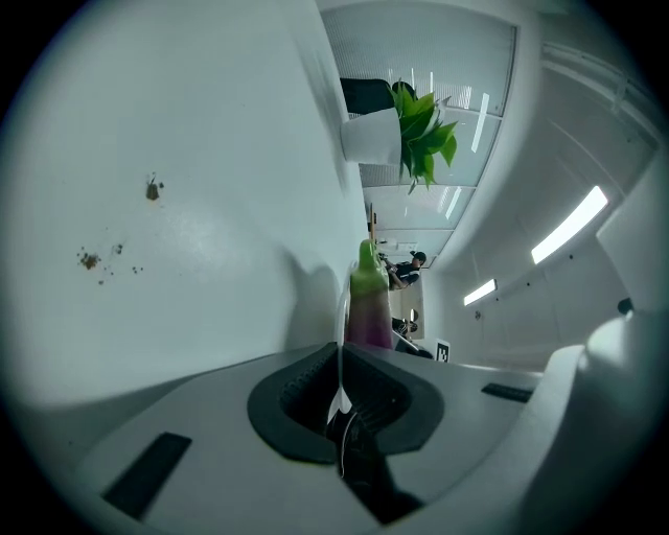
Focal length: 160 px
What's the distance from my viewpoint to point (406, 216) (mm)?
2644
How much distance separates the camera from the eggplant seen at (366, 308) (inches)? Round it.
5
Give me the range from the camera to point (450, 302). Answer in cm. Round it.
378
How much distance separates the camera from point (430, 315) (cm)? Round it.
384
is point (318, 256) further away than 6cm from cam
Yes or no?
Yes
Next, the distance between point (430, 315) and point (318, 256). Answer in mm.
4703
